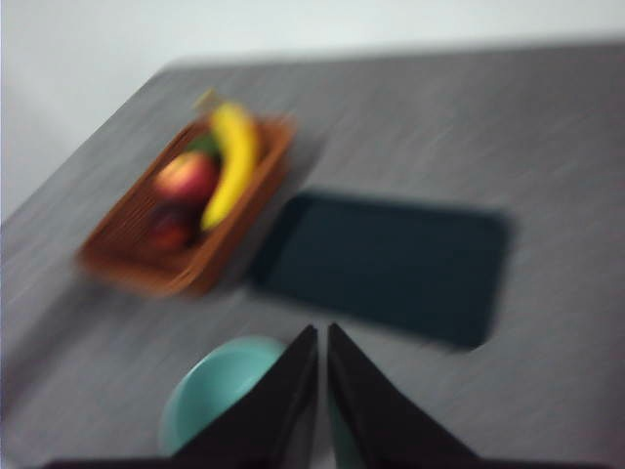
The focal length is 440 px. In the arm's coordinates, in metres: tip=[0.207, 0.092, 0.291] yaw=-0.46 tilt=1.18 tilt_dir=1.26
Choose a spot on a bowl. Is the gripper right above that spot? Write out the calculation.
Bowl: at (229, 371)
Going straight down, the gripper lands: below the image
Offset right in the image ≈ -0.168 m
Offset up in the image ≈ 0.130 m
Image right, in the arm's axes = (cos(yaw), sin(yaw)) = (cos(-0.46), sin(-0.46)) = (0.896, -0.444)
Image up, in the arm's axes = (-sin(yaw), cos(yaw)) = (0.444, 0.896)
Move = offset right × image right + offset up × image up = -0.168 × (0.896, -0.444) + 0.130 × (0.444, 0.896) = (-0.093, 0.191) m
New position = tip + move = (0.207, 0.092) + (-0.093, 0.191) = (0.114, 0.283) m
Distance to move = √((-0.093)² + 0.191²) = 0.212 m
Lined up (within 0.02 m)? 0.212 ≥ 0.02, so no
